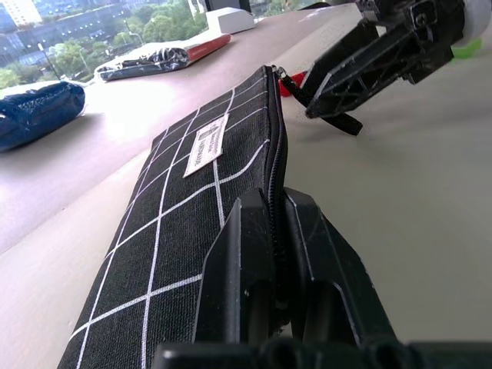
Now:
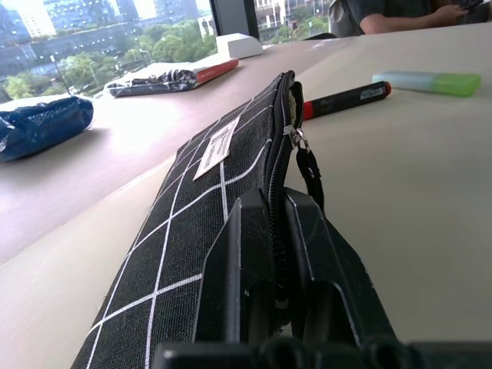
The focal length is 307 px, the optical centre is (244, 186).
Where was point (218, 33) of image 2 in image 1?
[208, 8]
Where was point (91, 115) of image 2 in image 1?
[83, 100]
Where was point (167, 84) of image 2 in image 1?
[158, 65]
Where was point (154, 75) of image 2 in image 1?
[144, 56]
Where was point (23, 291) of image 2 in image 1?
[27, 276]
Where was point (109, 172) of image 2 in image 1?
[105, 156]
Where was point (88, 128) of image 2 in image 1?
[81, 114]
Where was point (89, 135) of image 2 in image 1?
[83, 121]
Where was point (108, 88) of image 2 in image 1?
[99, 72]
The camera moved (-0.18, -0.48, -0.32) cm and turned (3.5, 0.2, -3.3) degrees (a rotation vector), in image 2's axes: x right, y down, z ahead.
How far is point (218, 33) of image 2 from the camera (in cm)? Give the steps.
Match in image 1: (208, 8)
Lens distortion: small
Without the rotation = (208, 8) rotated by (-3.5, -0.2, 3.3) degrees = (218, 30)
Disparity in y = 30 - 33 = -3 px, too small to triangulate
Depth ≈ 91.1 cm
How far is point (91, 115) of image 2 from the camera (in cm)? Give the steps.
Match in image 1: (83, 100)
Lens distortion: small
Without the rotation = (83, 100) rotated by (-3.5, -0.2, 3.3) degrees = (89, 111)
Disparity in y = 111 - 115 = -4 px, too small to triangulate
Depth ≈ 41.8 cm
